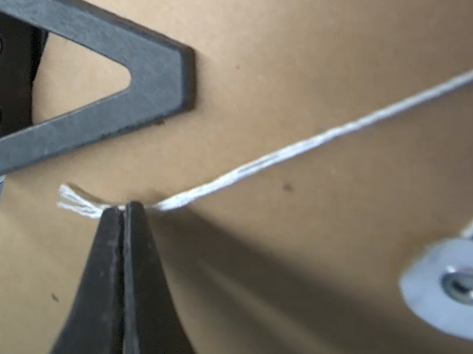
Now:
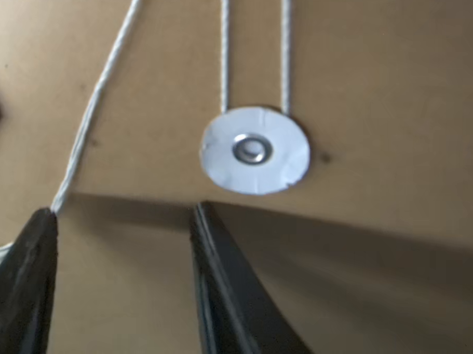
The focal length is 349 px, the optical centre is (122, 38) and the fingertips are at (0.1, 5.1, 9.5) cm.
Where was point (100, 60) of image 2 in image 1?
[362, 112]
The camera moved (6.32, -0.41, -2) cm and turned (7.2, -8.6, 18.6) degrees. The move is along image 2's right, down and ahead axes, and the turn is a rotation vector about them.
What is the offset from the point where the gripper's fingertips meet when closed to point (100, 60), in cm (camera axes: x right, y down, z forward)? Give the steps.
Match in image 1: (362, 112)
Lens distortion: small
Without the rotation = (362, 112) rotated by (-7.2, 8.6, -18.6) degrees = (476, 68)
Parallax in x = 476 - 100 = 376 px
Pixels from centre = 476 - 122 = 354 px
Depth = (focal length * move right - pixels from centre * move ahead) / parallax = (349 * 6.32 - 354 * (-2)) / 376 = (2205.68 - (-708)) / 376 = 2913.68 / 376 = 7.7 cm
Right of the camera = (x - centre x) * depth / focal length = (100 - 122) * 7.7 / 349 = -0.5 cm
Down from the camera = (y - centre y) * depth / focal length = (60 - 38) * 7.7 / 349 = 0.5 cm
Offset = (right, down, depth) - fingertips = (-0.5, 0.5, 7.7) - (0.1, 5.1, 9.5) = (-0.6, -4.6, -1.8) cm
Between the fingers? no
